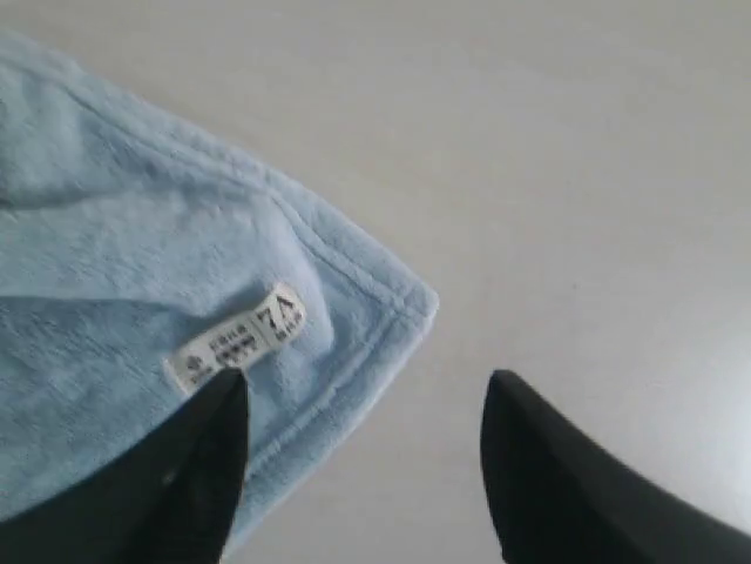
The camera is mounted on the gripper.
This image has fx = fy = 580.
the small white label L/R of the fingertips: Left.
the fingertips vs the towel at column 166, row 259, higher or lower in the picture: Lower.
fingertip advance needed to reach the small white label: 10.4 cm.
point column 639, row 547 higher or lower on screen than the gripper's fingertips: Lower.
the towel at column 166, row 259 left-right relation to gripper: Left.
